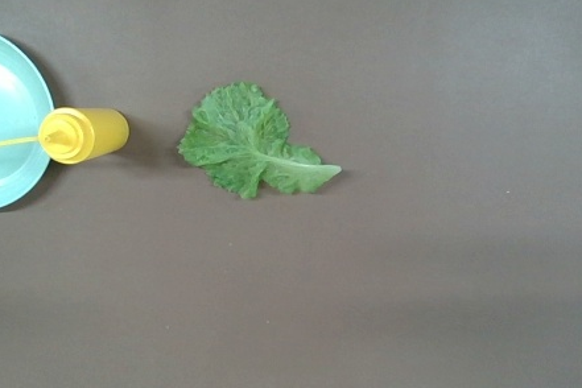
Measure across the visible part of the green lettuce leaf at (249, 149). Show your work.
Real size ≈ 14.0 cm
Edges: (201, 102), (292, 192)
Apparent size = √((292 − 201)² + (192 − 102)²) = 128 px
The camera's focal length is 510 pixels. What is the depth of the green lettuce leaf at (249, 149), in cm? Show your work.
Distance from the camera = focal length × real size / apparent size = 510 × 14.0 / 128 = 55.8 cm
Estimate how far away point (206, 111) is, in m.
0.56
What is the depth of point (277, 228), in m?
0.59
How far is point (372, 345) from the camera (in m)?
0.62
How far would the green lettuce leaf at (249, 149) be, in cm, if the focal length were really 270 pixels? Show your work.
Distance from the camera = focal length × real size / apparent size = 270 × 14.0 / 128 = 29.5 cm
